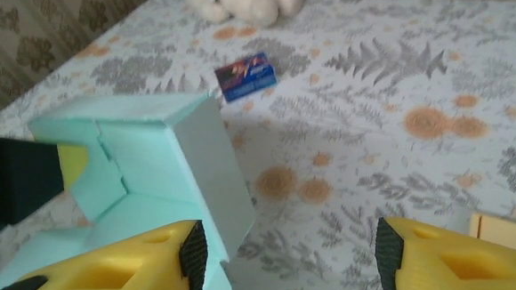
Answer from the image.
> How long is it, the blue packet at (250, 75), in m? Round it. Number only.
0.07
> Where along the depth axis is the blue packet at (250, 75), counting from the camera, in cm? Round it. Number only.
45
